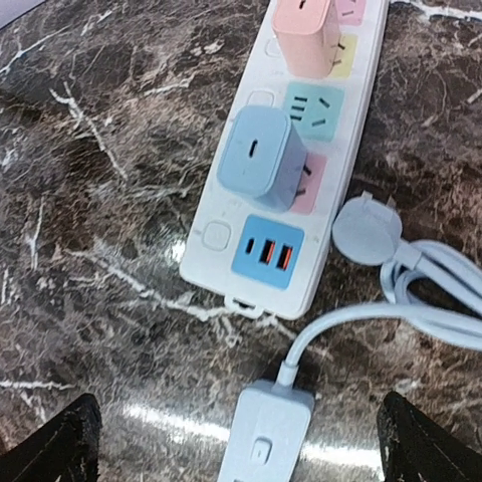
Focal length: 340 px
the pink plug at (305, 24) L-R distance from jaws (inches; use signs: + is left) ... -1.3
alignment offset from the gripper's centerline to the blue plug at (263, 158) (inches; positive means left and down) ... (-0.4, -2.2)
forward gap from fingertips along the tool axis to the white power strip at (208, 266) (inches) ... 4.3
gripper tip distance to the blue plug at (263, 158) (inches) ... 4.1
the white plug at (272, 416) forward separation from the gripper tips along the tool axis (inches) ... 2.2
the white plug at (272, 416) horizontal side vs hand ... right
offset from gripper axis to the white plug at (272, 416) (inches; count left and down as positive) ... (-0.8, 3.1)
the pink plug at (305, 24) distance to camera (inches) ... 5.7
